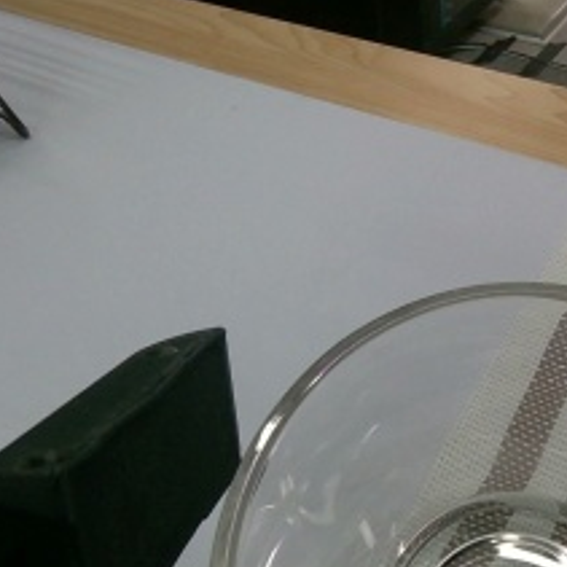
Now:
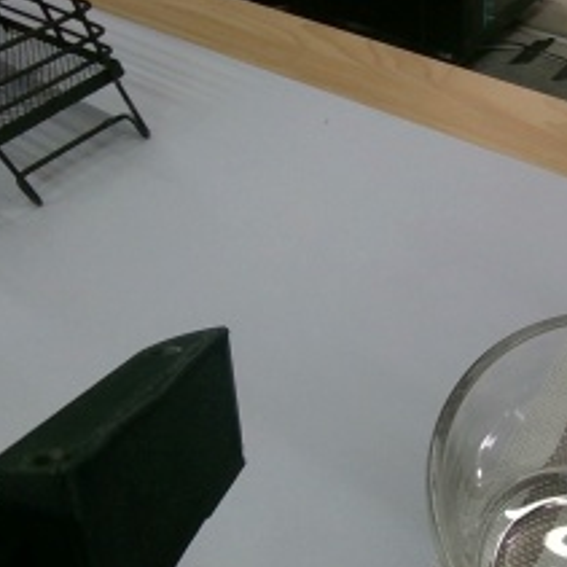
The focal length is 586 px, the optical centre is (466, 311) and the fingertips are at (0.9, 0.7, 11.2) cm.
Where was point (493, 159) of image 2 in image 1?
[421, 137]
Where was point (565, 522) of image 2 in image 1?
[504, 564]
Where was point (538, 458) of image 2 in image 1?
[470, 482]
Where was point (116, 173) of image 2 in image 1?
out of view
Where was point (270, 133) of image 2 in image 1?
[168, 124]
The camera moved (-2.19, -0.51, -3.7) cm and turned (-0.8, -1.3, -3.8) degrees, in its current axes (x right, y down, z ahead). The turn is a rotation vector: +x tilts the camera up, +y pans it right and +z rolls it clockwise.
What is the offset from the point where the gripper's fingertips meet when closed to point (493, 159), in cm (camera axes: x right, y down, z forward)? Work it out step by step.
Same point in image 1: (421, 137)
Lens distortion: small
With the camera's turn undone = (421, 137) rotated by (0.8, 1.3, 3.8) degrees = (446, 126)
Disparity in x = 446 − 493 = -47 px
Pixels from centre = 446 − 466 = -20 px
Depth = (focal length × move right − pixels from centre × move ahead) ÷ disparity = (586 × (-2.19) − (-20) × (-3.7)) ÷ (-47) = (-1283.34 − 74) ÷ (-47) = -1357.34 ÷ (-47) = 28.9 cm
Right of the camera = (x − centre x) × depth ÷ focal length = (493 − 466) × 28.9 ÷ 586 = 1.3 cm
Down from the camera = (y − centre y) × depth ÷ focal length = (159 − 311) × 28.9 ÷ 586 = -7.5 cm
From the fingertips = (right, down, depth) − fingertips = (1.3, -7.5, 28.9) − (0.9, 0.7, 11.2) = (0.4, -8.2, 17.7) cm
Between the fingers? no
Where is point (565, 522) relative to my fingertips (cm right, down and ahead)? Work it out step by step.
Same point in image 1: (504, 564)
Lens distortion: small
With the camera's turn undone = (504, 564) rotated by (0.8, 1.3, 3.8) degrees = (501, 557)
Disparity in x = 501 − 565 = -64 px
Pixels from centre = 501 − 466 = 35 px
Depth = (focal length × move right − pixels from centre × move ahead) ÷ disparity = (586 × (-2.19) − 35 × (-3.7)) ÷ (-64) = (-1283.34 − (-129.5)) ÷ (-64) = -1153.84 ÷ (-64) = 18.0 cm
Right of the camera = (x − centre x) × depth ÷ focal length = (565 − 466) × 18.0 ÷ 586 = 3.0 cm
Down from the camera = (y − centre y) × depth ÷ focal length = (522 − 311) × 18.0 ÷ 586 = 6.5 cm
From the fingertips = (right, down, depth) − fingertips = (3.0, 6.5, 18.0) − (0.9, 0.7, 11.2) = (2.1, 5.8, 6.8) cm
Between the fingers? no
